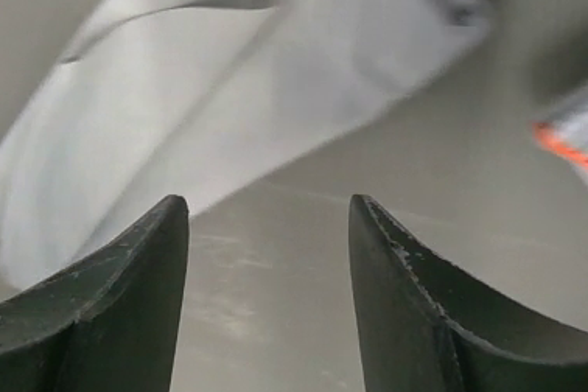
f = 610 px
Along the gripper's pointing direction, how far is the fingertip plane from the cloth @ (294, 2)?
Around 0.055 m to go.
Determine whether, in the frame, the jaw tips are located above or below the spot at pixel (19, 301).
The jaw tips appear above the spot at pixel (19, 301) in the frame.
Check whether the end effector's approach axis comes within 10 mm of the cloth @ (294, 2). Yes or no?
No.
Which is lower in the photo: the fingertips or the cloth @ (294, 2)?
The fingertips are lower in the photo.
